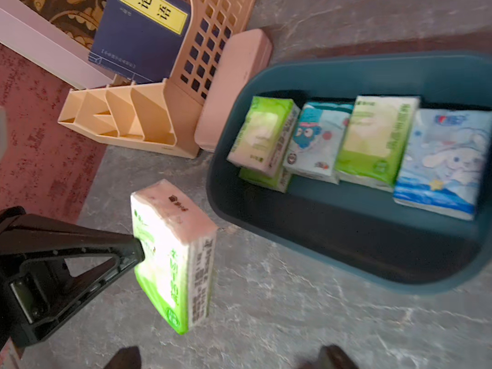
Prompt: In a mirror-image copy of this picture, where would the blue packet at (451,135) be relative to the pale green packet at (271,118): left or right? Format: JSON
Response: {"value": "left"}

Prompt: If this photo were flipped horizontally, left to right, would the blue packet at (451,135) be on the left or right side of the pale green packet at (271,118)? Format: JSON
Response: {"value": "left"}

